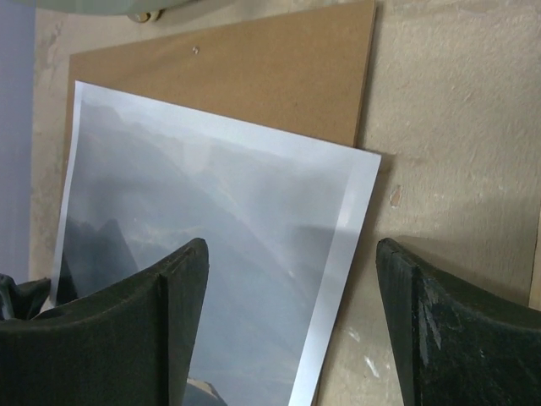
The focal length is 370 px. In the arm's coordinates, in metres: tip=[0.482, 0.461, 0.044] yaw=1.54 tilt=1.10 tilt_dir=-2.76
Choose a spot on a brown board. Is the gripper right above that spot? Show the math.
Brown board: pixel (269, 77)
Spot straight below the gripper: (325, 244)
Offset right in the picture ≈ -0.032 m
Offset up in the picture ≈ 0.085 m
Picture right, in the arm's axes = (cos(yaw), sin(yaw)) = (cos(1.54), sin(1.54)) = (0.031, 1.000)
Picture up, in the arm's axes = (-sin(yaw), cos(yaw)) = (-1.000, 0.031)
Move = offset right × picture right + offset up × picture up = -0.032 × (0.031, 1.000) + 0.085 × (-1.000, 0.031) = (-0.086, -0.029) m
New position = tip + move = (0.482, 0.461) + (-0.086, -0.029) = (0.396, 0.432) m
Length of the move = √((-0.086)² + (-0.029)²) = 0.091 m
Lined up (within 0.02 m)? 0.091 ≥ 0.02, so no
